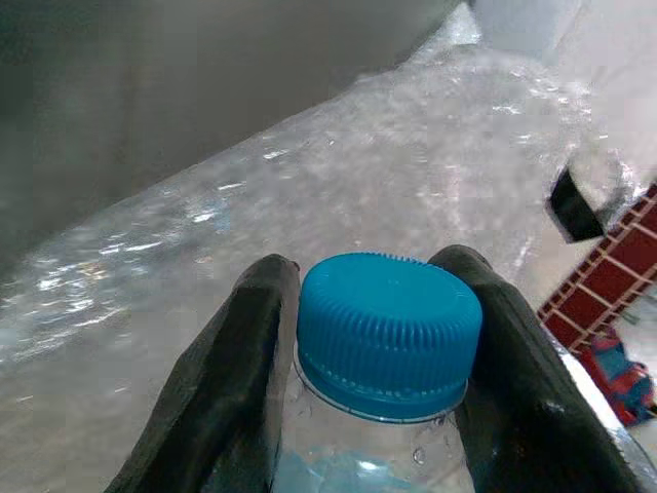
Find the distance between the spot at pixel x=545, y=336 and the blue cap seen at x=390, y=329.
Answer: 2.6 centimetres
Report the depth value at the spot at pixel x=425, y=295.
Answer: 7.1 centimetres
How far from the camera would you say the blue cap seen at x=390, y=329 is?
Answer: 6.4 centimetres
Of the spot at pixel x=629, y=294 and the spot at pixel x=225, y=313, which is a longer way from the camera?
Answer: the spot at pixel x=629, y=294
